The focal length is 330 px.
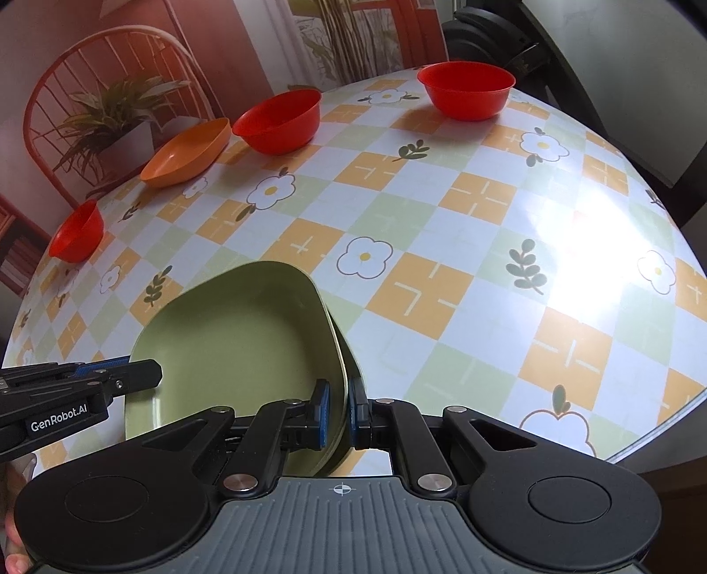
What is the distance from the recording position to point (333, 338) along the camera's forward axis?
148 millimetres

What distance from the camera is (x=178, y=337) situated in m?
0.193

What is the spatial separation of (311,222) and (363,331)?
0.409 ft

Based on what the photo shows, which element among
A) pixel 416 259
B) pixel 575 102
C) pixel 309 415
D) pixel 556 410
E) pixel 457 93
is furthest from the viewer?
pixel 575 102

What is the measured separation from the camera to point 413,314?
8.69 inches

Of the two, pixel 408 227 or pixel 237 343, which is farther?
pixel 408 227

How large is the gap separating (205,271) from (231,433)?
249 millimetres

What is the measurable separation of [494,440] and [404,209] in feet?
0.768

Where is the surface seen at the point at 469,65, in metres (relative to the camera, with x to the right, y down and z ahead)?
(0.170, -0.317, 0.320)

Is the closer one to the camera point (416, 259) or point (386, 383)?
point (386, 383)

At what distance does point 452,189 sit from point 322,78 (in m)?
0.499

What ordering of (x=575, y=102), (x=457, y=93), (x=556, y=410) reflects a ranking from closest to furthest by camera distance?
(x=556, y=410), (x=457, y=93), (x=575, y=102)

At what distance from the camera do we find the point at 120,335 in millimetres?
289

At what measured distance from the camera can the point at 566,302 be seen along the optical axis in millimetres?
193

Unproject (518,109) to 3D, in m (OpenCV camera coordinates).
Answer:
(0.235, -0.259, 0.327)

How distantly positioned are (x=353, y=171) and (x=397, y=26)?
0.485 metres

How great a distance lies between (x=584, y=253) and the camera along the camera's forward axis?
0.679 ft

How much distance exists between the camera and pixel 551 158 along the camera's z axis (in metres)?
0.267

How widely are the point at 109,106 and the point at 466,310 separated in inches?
28.51

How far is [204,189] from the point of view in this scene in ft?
1.270

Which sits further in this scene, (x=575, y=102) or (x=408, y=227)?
(x=575, y=102)

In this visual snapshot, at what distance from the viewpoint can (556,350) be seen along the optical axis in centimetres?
17.9

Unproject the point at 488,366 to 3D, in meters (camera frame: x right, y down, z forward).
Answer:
(0.092, 0.036, 0.188)
